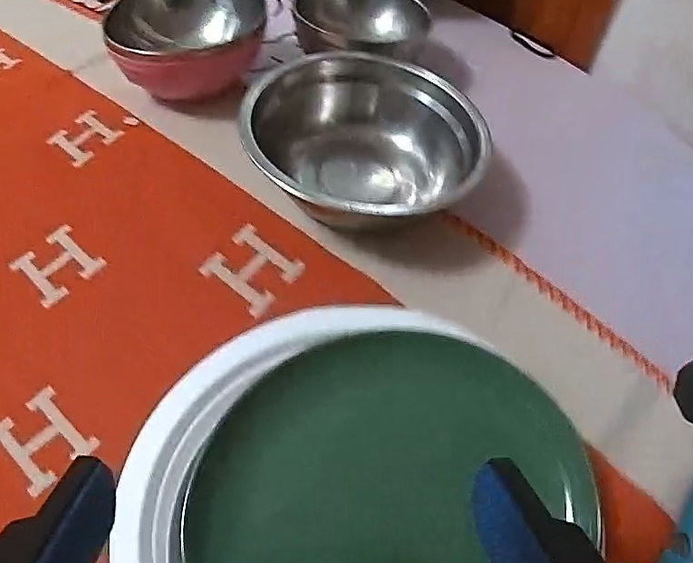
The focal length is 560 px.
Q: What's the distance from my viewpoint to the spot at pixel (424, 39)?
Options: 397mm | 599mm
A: 397mm
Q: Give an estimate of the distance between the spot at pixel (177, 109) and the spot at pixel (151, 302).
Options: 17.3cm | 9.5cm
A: 17.3cm
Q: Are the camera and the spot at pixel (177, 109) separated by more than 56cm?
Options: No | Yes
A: No
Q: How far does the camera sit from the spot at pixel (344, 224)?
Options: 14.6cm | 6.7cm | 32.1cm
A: 32.1cm
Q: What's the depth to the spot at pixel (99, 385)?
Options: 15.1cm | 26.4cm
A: 26.4cm
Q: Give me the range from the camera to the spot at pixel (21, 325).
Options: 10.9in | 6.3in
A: 10.9in
